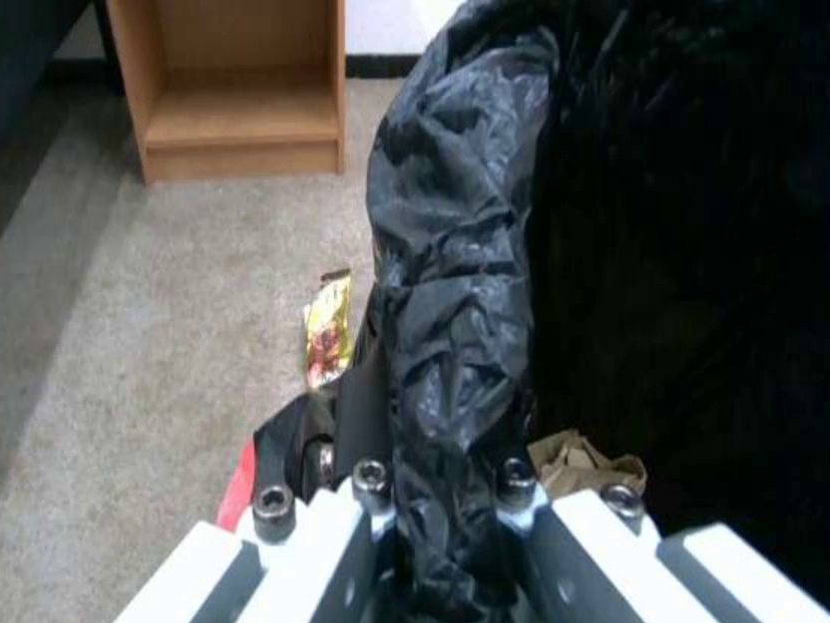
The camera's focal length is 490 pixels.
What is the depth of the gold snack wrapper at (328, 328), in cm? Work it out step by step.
True size ≈ 6.0 cm
Opposite edges: (306, 329), (348, 328)
Size in the image = √((348 − 306)² + (329 − 328)²) = 42 px
Distance = focal length × true size / size in the image = 490 × 6.0 / 42 = 70.0 cm
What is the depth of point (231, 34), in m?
1.054
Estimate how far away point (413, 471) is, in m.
0.096
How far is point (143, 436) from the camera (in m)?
0.599
